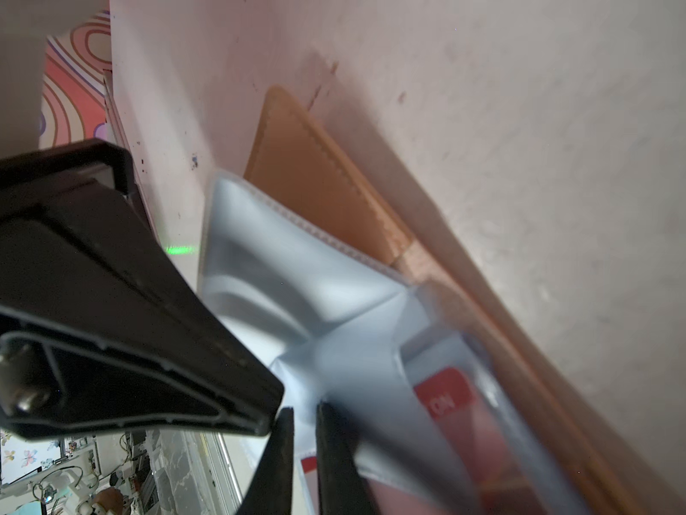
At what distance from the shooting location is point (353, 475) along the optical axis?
2.57 inches

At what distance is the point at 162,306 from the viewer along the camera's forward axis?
7.0 centimetres

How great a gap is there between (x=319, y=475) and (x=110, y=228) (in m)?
0.08

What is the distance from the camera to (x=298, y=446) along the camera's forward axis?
103 millimetres

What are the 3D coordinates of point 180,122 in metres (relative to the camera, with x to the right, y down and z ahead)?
(-0.106, -0.082, 0.175)

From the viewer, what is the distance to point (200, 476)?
25.1cm

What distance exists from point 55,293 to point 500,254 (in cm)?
9.3

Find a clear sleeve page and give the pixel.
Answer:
(302, 276)

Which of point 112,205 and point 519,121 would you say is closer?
point 519,121

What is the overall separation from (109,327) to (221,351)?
26mm

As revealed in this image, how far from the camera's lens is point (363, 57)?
7.1cm

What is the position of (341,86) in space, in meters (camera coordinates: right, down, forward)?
(-0.001, -0.043, 0.077)

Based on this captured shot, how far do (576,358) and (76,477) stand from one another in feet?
3.44

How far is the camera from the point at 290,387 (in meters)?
0.10

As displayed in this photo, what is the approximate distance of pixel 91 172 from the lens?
9.3 centimetres

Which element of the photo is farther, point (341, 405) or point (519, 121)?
point (341, 405)

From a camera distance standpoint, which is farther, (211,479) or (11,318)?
(211,479)

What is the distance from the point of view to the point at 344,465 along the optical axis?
0.07m

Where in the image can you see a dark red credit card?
[444, 397]
